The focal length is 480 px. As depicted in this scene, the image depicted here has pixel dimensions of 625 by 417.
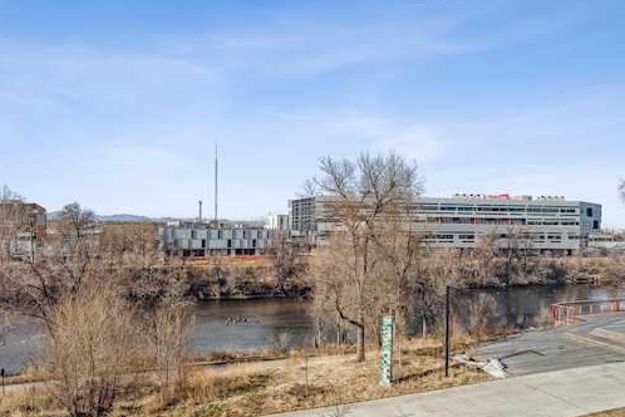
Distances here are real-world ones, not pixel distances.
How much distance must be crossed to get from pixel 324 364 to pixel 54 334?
33.8ft

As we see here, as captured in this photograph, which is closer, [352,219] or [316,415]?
[316,415]

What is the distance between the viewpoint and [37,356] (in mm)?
15901

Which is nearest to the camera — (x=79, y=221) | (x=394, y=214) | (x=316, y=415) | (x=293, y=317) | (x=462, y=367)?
(x=316, y=415)

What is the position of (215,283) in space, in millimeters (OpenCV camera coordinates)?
(-11576, 8934, 56930)

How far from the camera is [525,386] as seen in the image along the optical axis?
49.5 feet

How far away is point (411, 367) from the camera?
1763 cm

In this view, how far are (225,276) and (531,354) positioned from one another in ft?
144

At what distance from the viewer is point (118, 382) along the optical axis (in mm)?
14878

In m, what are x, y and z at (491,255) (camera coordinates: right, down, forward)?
(24.10, 6.43, 65.34)

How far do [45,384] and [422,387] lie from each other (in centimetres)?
1142

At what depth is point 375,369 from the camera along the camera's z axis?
17.8 m

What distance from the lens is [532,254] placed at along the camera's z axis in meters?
78.1

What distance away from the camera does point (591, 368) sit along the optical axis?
16.7 metres

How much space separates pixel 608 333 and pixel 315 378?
41.6 ft

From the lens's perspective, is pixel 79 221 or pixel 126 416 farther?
pixel 79 221

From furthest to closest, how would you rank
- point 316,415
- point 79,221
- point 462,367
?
point 79,221
point 462,367
point 316,415

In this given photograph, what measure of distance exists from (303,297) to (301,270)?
8794 mm

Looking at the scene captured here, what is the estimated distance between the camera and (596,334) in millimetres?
20538

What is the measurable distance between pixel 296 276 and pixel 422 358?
134 feet

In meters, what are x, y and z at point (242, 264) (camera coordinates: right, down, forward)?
(-9.24, 7.46, 63.58)

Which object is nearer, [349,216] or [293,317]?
[349,216]

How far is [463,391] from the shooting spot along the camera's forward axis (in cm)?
1480
